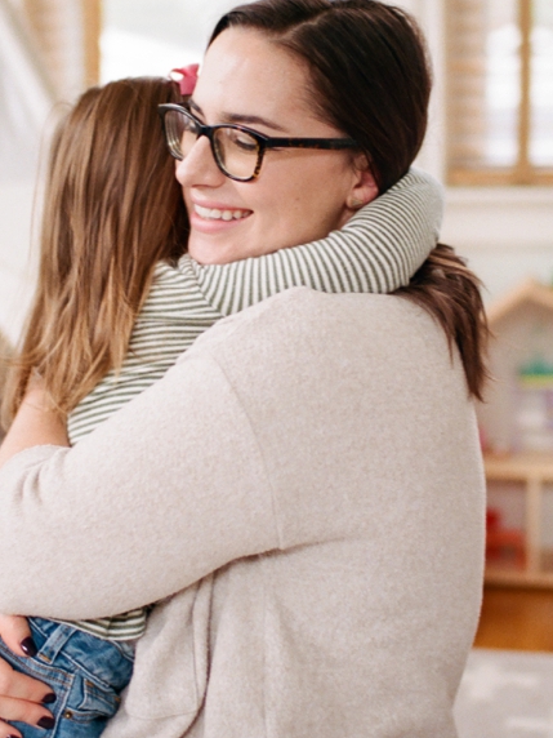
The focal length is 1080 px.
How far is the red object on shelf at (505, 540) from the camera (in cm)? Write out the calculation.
Edge pixels: (496, 509), (496, 563)
Actual span ≈ 14.0 cm
Span in the image = 563 − 509 = 54 px
Depth = focal length × actual span ÷ span in the image = 1080 × 14.0 ÷ 54 = 280.0 cm
